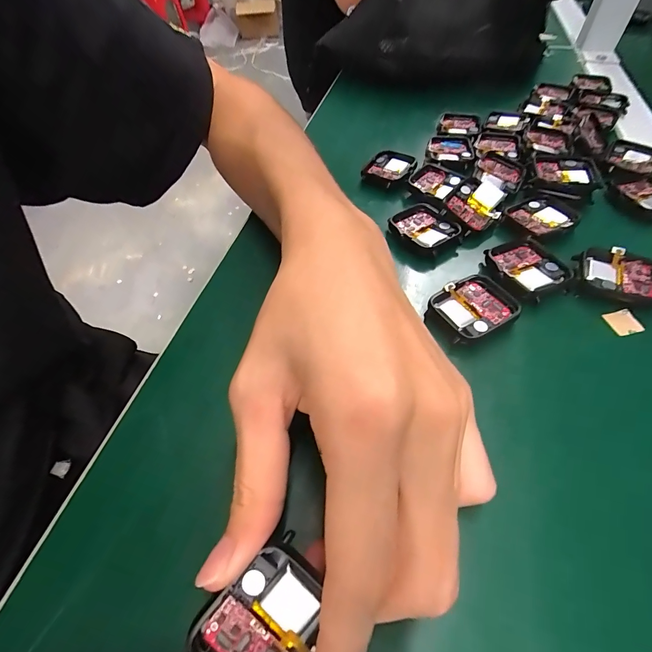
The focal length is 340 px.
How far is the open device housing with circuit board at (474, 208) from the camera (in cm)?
24.5
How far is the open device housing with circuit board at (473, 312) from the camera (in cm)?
19.4
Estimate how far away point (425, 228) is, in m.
0.23
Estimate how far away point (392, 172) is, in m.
0.28
